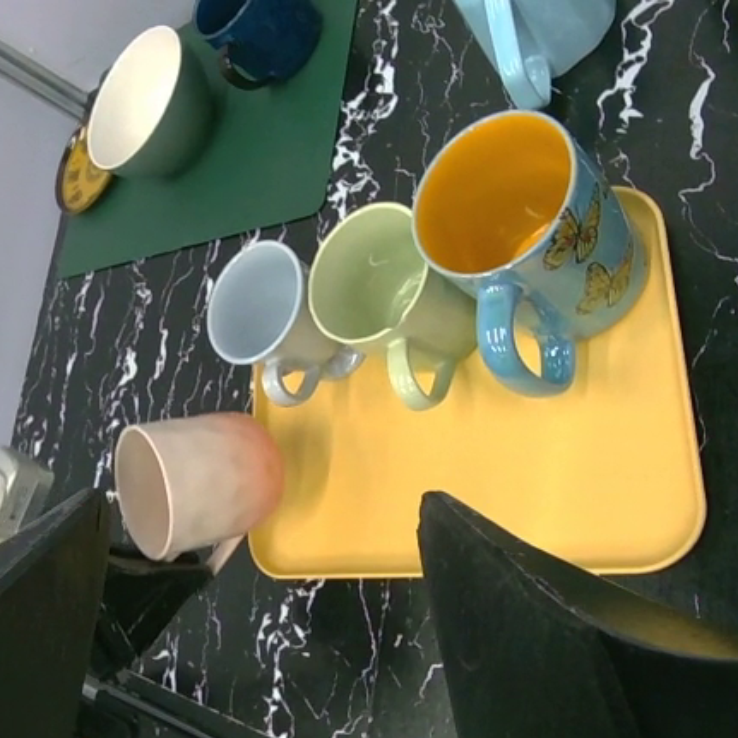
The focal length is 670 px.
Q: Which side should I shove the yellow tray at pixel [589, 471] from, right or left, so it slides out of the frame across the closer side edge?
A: Left.
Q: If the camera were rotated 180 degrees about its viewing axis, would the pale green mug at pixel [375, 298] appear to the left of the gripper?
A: Yes.
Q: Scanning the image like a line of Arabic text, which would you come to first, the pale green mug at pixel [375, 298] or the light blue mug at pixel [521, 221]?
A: The light blue mug.
